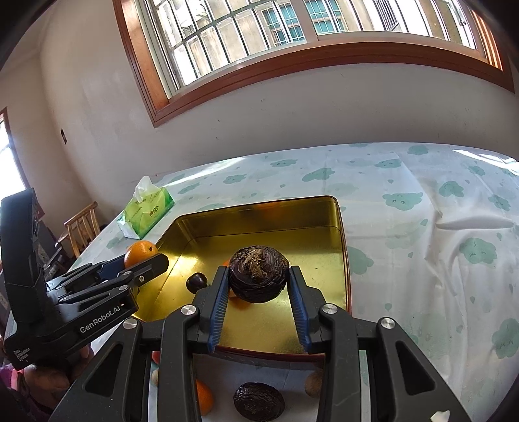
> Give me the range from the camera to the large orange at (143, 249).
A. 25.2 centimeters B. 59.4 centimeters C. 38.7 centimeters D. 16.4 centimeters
D
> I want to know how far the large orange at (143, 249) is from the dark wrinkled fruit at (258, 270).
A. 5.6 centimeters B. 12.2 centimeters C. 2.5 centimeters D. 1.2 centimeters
B
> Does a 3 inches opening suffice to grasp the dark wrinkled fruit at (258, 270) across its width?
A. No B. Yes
B
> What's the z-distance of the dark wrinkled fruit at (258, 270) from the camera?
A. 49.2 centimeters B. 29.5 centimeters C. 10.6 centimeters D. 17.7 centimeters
C
